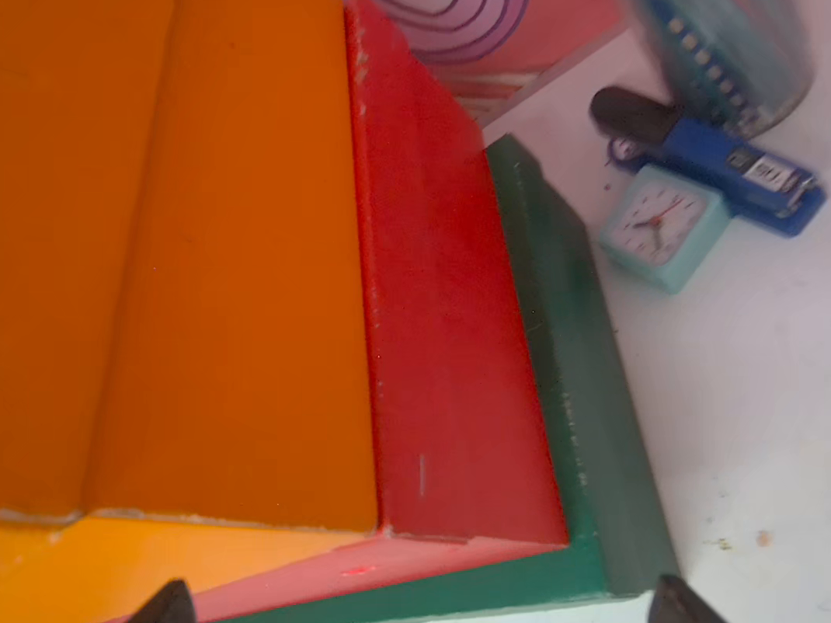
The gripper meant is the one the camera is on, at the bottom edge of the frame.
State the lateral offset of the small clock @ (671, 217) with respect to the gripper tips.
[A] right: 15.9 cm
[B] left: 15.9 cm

[A]

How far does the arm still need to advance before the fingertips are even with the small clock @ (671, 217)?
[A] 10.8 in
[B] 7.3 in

[A]

